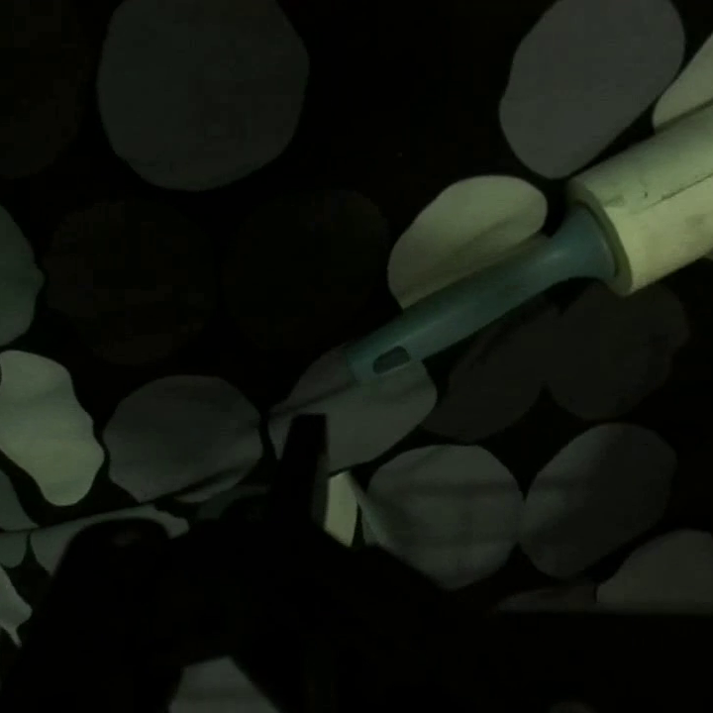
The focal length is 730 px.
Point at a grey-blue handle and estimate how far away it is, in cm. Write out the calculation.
Position in the image: (463, 308)
Opposite edges: (345, 353), (603, 237)
Apparent size = √((603 - 345)² + (353 - 237)²) = 283 px
Real size ≈ 13.0 cm
Depth = focal length · real size / apparent size = 730 · 13.0 / 283 = 33.5 cm
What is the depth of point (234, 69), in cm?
28.8
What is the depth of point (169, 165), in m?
0.30
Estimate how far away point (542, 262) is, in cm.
34.3
